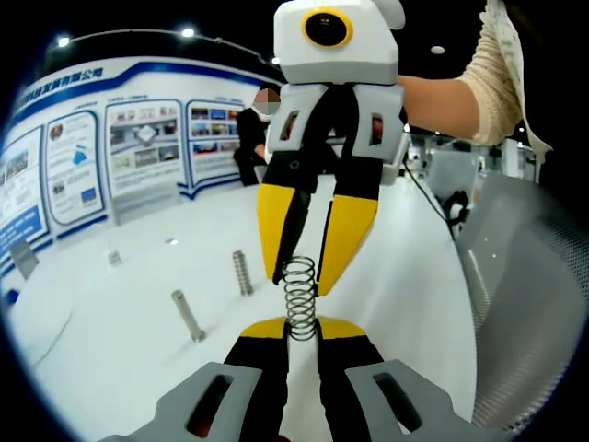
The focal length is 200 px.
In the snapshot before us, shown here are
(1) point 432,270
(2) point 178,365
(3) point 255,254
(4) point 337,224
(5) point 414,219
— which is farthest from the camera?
(5) point 414,219

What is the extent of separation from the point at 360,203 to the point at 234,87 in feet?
9.878

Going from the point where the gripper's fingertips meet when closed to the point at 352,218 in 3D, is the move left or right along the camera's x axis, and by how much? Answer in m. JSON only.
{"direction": "right", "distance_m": 0.019}

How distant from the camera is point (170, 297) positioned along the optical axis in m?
0.214

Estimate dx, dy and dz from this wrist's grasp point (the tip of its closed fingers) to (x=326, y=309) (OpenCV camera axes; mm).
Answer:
(27, 32, 80)

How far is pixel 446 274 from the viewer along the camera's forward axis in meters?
0.213

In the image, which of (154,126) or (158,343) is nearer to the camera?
(158,343)

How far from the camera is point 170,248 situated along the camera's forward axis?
1.241 ft

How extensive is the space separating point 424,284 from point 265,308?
200 mm

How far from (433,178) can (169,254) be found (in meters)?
1.409

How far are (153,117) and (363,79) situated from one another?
2.316 metres

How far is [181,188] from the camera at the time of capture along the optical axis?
6.278 ft

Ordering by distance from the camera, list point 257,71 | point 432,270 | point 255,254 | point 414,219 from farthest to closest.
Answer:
point 257,71 > point 414,219 > point 255,254 > point 432,270

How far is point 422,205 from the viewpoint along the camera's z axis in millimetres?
569

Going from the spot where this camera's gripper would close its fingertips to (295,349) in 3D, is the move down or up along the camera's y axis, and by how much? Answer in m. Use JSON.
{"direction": "down", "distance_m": 0.051}

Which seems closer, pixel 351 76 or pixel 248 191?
pixel 351 76

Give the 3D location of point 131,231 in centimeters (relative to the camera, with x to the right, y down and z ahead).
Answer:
(-63.2, 2.2, 53.9)

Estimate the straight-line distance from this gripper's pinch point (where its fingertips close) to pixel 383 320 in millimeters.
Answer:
105

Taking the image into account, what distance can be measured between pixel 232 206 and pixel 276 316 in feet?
2.015

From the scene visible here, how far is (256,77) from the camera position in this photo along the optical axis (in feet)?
7.935

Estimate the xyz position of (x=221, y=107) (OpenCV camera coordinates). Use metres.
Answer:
(-1.021, -1.572, 2.105)

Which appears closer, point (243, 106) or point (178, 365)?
point (178, 365)

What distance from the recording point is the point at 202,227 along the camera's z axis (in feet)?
1.657

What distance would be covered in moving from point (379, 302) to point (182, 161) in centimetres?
232.1

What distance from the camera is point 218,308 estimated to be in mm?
203

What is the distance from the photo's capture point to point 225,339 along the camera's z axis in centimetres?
15.8

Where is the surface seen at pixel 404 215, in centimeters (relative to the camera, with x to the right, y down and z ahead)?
(29.4, -3.0, 48.4)
